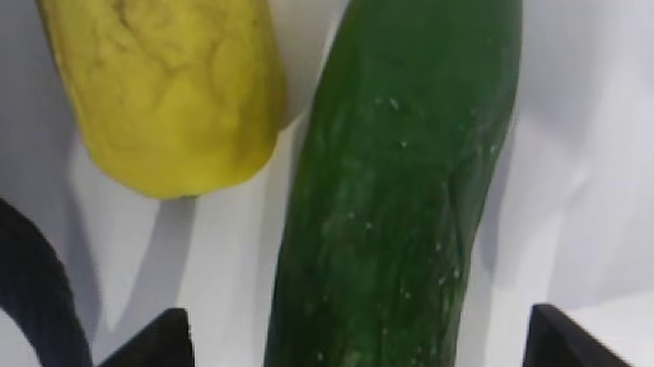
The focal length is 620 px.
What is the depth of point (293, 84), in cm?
15.0
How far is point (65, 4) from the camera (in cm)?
11.5
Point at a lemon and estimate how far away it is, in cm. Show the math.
Position in the image: (159, 59)
Opposite edges: (62, 77), (274, 30)
Span in pixels = sqrt((274 - 62)^2 + (77 - 30)^2) = 217 px
Physical span ≈ 4.2 cm
Depth = focal length * physical span / span in pixels = 620 * 4.2 / 217 = 12.0 cm
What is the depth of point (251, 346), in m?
0.169
